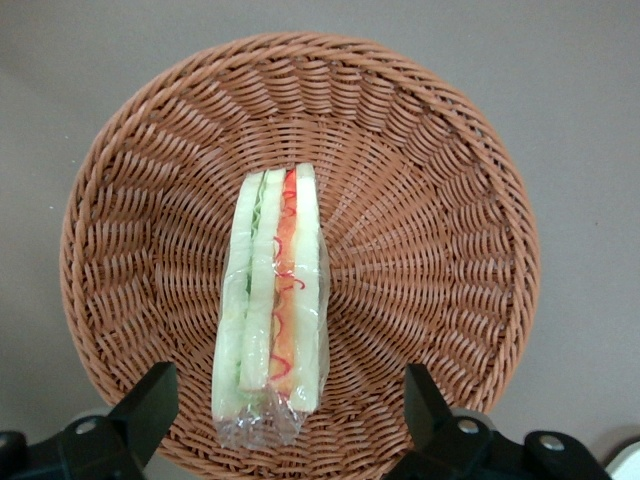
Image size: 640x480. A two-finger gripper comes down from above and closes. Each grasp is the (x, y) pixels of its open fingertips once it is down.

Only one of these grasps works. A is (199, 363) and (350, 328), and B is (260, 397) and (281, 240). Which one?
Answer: A

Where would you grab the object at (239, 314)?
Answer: [[187, 332], [355, 292]]

